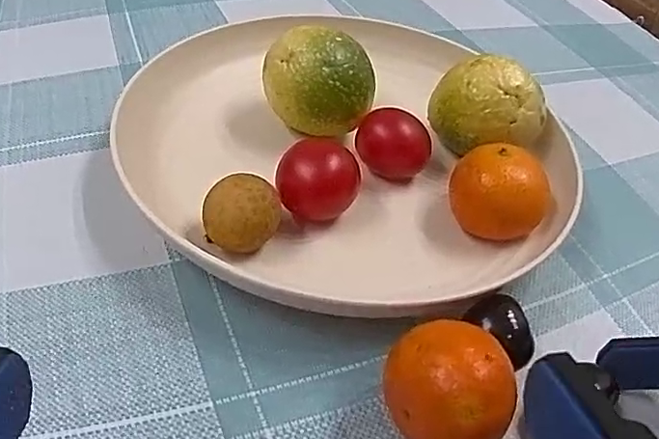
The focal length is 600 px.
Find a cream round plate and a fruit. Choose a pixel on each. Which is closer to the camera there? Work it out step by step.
Cream round plate: at (193, 118), depth ≈ 27.1 cm
Fruit: at (316, 74), depth ≈ 23.8 cm
Compare the depths: 23.8 < 27.1
Closer: fruit
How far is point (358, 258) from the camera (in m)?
0.21
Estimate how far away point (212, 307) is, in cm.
19.9
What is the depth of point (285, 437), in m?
0.16
